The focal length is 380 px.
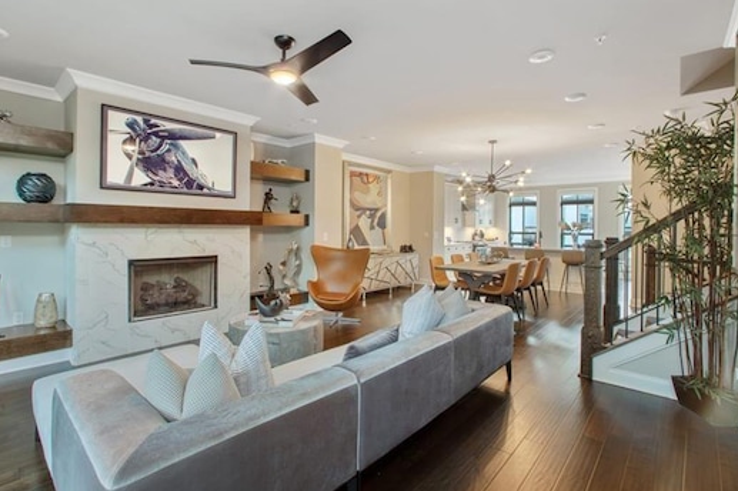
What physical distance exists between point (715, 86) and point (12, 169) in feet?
21.8

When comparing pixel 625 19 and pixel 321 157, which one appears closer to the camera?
pixel 625 19

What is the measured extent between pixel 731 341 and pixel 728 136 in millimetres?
1366

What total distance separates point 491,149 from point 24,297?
661 centimetres

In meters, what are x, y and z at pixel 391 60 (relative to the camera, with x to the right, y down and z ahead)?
(0.18, -1.53, 3.13)

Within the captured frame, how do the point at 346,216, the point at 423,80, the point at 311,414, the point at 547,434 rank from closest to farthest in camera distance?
the point at 311,414 → the point at 547,434 → the point at 423,80 → the point at 346,216

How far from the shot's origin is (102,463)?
1102 mm

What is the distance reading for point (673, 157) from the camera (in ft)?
8.73

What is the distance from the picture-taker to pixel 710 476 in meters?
2.12

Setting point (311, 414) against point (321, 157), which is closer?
point (311, 414)

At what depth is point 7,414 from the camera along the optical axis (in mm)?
2621

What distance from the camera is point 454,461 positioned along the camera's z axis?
217 centimetres

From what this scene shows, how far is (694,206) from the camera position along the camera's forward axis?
2.60m

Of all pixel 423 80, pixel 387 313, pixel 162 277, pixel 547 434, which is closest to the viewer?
pixel 547 434

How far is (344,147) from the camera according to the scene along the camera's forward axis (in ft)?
21.4

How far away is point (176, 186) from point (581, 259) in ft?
23.4

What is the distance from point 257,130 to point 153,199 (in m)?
1.96

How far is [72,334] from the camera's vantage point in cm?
358

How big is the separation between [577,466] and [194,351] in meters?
2.54

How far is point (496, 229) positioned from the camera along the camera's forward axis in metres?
11.6

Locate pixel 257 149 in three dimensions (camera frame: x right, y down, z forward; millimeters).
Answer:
(-1711, -1470, 5720)

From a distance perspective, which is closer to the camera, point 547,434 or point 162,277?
point 547,434

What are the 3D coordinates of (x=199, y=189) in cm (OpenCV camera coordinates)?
(-199, -66, 437)
